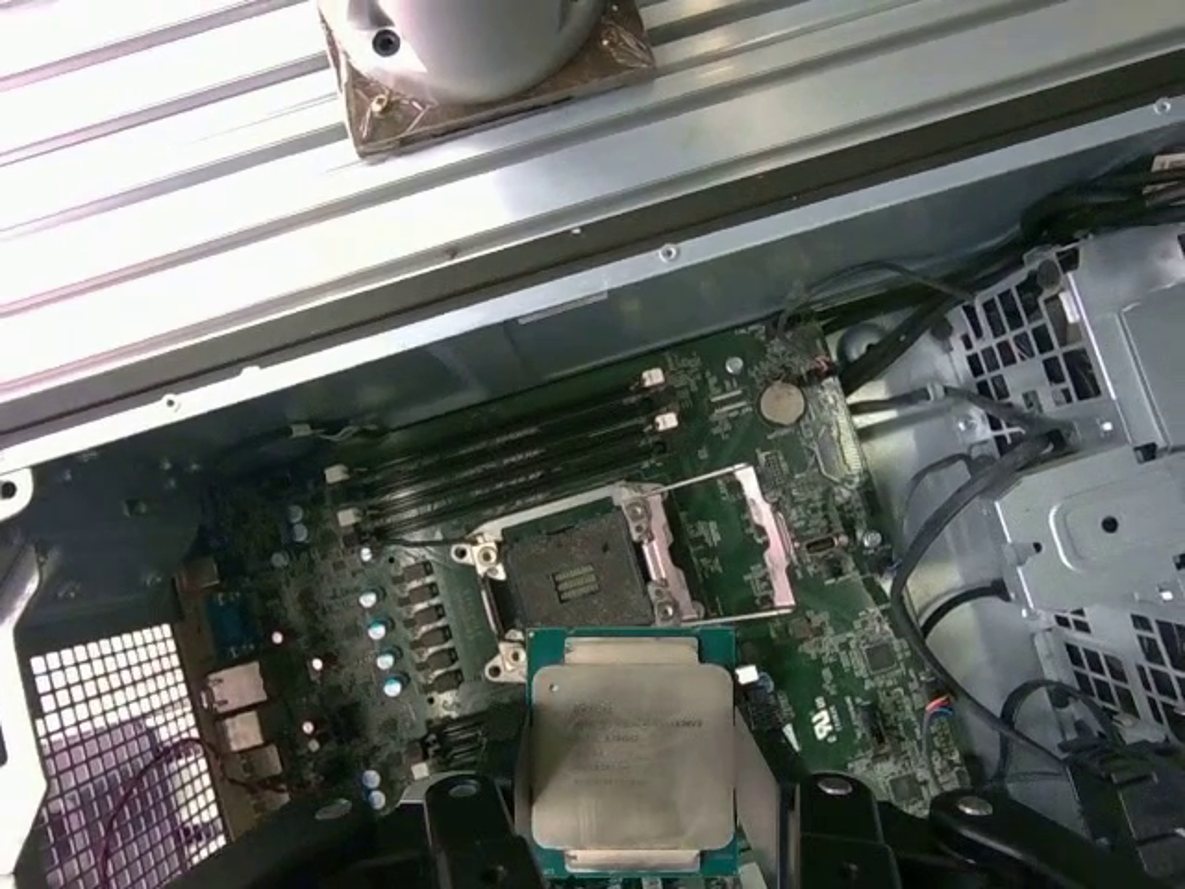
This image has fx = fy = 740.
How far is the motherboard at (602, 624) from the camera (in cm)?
32.1
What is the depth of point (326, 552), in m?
0.339
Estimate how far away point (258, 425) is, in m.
0.276
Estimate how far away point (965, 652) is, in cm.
34.3
